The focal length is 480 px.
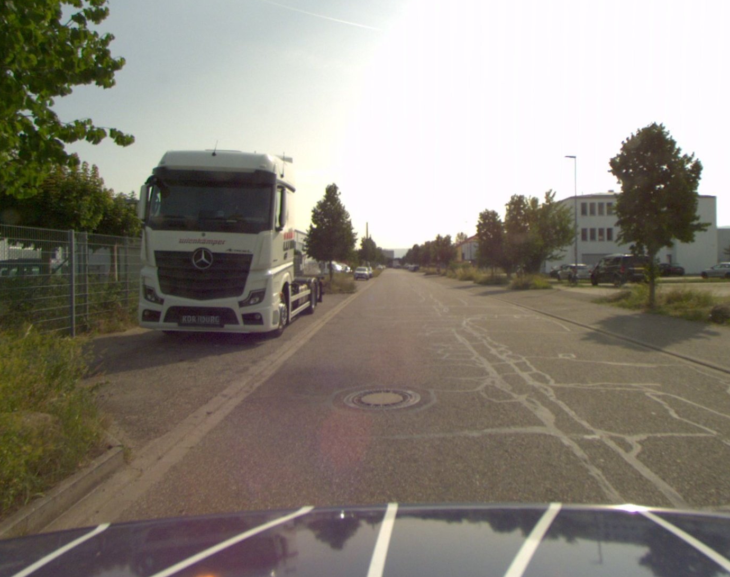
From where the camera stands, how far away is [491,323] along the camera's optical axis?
1330cm

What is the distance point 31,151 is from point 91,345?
6.94m

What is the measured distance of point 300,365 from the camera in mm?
8132

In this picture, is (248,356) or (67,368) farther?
(248,356)

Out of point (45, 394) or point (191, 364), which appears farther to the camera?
point (191, 364)

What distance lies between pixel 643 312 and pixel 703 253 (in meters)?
52.2

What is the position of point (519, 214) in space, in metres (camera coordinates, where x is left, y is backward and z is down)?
(-9.62, -28.91, -4.59)

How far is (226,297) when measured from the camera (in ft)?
29.2

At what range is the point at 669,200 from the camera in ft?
43.9

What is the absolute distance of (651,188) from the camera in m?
13.0

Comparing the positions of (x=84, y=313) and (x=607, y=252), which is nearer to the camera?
(x=84, y=313)

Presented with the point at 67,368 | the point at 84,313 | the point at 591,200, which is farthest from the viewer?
the point at 591,200

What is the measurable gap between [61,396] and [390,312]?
12.6m

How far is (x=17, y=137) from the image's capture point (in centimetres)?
300

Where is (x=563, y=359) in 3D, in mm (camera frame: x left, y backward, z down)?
(-3499, -8289, 1235)

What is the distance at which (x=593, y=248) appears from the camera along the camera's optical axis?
5591 cm

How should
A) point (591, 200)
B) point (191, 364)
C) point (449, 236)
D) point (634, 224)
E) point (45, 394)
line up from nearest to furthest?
point (45, 394) → point (191, 364) → point (634, 224) → point (591, 200) → point (449, 236)

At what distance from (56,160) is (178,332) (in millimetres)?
5545

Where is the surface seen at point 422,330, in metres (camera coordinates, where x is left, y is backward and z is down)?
(-1.51, -12.15, 1.03)

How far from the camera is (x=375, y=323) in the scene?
1345 centimetres

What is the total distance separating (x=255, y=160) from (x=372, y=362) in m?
5.10

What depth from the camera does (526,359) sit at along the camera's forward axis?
27.1 feet

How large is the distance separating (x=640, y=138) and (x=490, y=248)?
22.9m
